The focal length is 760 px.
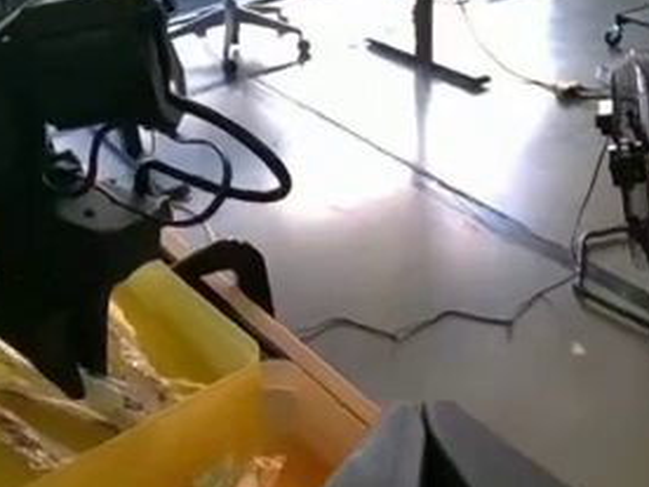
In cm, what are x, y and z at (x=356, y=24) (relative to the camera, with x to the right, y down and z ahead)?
(16.2, -107.6, 383.9)

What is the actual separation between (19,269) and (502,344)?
153.0 cm

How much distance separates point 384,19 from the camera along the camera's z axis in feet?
12.695

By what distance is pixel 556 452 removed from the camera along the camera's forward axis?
4.942 ft

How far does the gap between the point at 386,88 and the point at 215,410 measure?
2856mm

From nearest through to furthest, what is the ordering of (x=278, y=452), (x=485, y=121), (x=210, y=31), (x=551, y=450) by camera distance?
1. (x=278, y=452)
2. (x=551, y=450)
3. (x=485, y=121)
4. (x=210, y=31)

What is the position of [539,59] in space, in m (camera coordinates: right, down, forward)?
(0.938, -0.794, 3.324)

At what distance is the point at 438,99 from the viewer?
3.062 metres

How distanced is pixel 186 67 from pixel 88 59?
3.255m

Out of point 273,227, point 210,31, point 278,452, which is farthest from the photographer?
point 210,31

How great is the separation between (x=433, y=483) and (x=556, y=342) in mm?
1803

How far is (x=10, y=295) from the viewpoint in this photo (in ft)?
1.351

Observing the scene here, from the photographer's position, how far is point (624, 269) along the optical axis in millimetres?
2001

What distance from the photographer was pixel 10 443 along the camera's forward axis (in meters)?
0.489

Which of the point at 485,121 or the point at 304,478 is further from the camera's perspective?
the point at 485,121

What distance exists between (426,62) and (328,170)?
1.002m

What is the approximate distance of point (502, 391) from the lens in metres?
1.668

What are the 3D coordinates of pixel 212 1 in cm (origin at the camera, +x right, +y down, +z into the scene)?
(-53.3, -116.2, 377.7)

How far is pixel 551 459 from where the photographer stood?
149.5 cm

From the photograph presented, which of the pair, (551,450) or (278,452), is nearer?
(278,452)

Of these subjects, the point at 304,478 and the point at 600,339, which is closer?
the point at 304,478

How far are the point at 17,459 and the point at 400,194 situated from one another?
203.2cm

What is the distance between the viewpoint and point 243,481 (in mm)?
432
